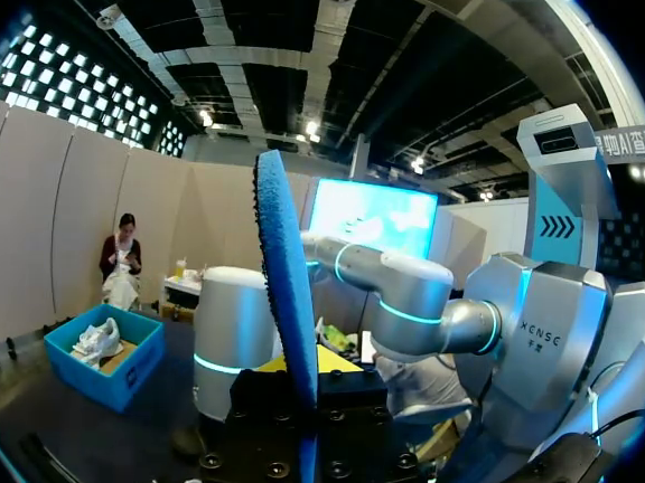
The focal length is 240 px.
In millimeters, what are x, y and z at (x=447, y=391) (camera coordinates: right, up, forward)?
(526, -606, 730)

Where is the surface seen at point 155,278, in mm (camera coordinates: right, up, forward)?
(-2011, -426, 2313)

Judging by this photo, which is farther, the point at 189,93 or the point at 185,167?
the point at 189,93

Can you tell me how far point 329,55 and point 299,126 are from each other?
3111 mm

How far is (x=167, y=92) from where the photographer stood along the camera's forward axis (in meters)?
4.495

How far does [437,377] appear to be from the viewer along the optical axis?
0.760 metres

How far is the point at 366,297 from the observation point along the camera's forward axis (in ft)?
7.043

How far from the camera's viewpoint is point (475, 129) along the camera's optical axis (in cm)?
427.4

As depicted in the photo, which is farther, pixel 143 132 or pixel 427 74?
pixel 143 132

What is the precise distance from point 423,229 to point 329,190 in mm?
867

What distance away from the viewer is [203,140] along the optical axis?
663.9 cm

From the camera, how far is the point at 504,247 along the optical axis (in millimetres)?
2239

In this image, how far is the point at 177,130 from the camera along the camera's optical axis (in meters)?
5.769

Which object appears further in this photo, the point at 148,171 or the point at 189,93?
the point at 189,93

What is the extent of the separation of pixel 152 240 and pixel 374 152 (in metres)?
6.158

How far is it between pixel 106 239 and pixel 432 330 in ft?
8.495

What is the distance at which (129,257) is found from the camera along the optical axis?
1715mm

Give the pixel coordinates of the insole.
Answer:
(287,308)
